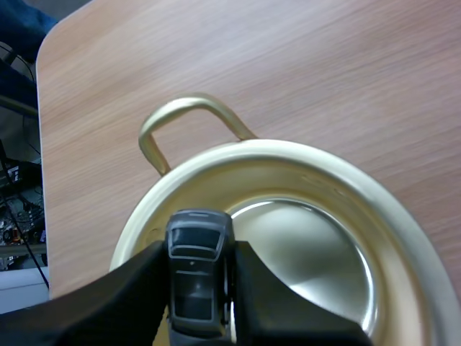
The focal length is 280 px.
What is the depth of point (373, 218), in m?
0.121
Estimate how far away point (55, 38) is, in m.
0.337
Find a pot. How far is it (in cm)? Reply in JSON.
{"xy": [324, 226], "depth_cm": 18.3}
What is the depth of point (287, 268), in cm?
18.8
